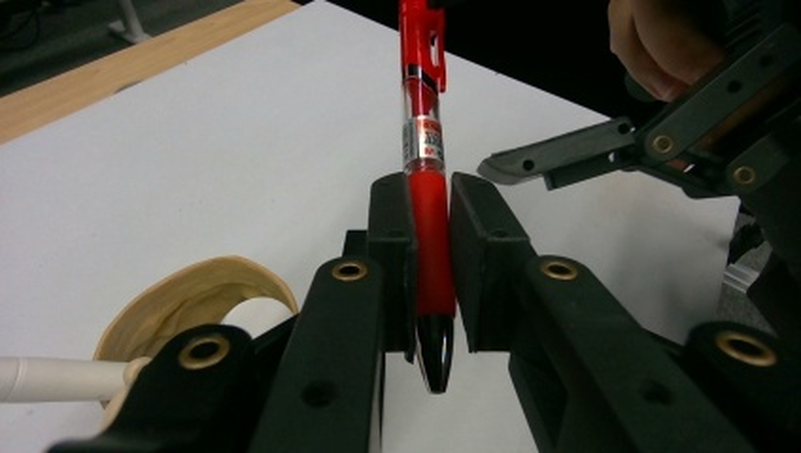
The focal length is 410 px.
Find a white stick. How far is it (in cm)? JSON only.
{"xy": [57, 376], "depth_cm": 12.3}
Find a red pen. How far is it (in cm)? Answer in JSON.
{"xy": [427, 199], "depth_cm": 10.4}
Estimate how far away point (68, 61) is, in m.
1.47
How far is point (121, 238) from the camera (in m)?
0.27
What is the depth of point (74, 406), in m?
0.21
